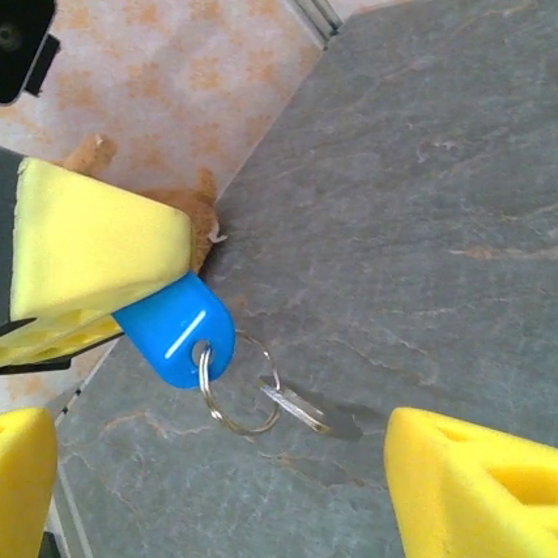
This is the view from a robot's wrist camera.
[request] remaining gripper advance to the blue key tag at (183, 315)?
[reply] 26 millimeters
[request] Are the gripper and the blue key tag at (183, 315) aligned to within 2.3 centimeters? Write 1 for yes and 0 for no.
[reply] 1
